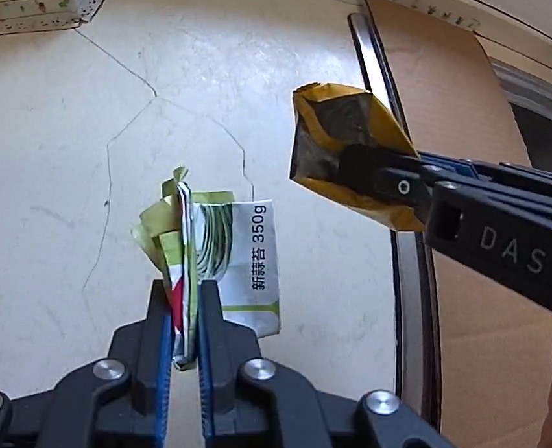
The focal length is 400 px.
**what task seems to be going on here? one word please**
grasping

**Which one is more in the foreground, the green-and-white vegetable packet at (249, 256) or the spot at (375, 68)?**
the green-and-white vegetable packet

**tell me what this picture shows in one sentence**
a black gripper pinches a crumpled printed packet over a cracked white surface, while another black gripper on the right is by a crumpled yellow and dark piece.

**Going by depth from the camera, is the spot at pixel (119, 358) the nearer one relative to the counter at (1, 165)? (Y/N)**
Y

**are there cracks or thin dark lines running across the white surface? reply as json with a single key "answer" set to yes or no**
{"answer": "yes"}

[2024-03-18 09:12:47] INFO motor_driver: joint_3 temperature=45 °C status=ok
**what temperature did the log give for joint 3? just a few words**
45 °c

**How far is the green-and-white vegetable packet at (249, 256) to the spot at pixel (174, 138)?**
12.8 cm

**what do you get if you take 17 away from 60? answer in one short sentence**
60 minus 17 is 43.

